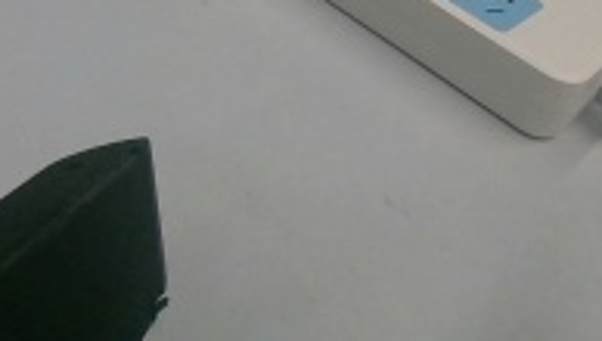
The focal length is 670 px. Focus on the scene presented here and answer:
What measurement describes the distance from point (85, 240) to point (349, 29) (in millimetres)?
200

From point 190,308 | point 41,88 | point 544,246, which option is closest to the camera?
point 190,308

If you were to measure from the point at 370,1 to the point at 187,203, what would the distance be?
110 mm

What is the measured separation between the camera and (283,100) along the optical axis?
0.23 metres

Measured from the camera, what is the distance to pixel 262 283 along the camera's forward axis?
0.605ft

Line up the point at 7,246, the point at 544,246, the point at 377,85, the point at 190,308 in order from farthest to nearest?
1. the point at 377,85
2. the point at 544,246
3. the point at 190,308
4. the point at 7,246

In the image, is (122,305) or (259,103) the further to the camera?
(259,103)

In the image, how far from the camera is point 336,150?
220 mm

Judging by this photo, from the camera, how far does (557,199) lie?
0.22 meters

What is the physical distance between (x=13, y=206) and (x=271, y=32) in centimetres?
18.8

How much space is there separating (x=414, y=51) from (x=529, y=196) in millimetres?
73

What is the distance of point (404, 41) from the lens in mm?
253

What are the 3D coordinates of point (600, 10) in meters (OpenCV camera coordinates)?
(0.119, -0.064, 0.249)

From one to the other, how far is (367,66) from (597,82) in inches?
3.37

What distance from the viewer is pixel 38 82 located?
0.738 ft

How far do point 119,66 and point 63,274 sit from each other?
167 millimetres

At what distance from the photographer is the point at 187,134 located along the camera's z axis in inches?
8.56

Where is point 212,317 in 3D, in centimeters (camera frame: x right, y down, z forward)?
(-2.1, 3.6, 17.7)

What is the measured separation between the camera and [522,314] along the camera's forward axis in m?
0.19

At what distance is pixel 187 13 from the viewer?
10.19 inches

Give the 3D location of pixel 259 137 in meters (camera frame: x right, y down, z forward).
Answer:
(-0.012, -0.011, 0.220)

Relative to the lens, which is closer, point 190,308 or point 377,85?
point 190,308

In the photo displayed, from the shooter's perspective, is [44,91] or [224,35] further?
[224,35]
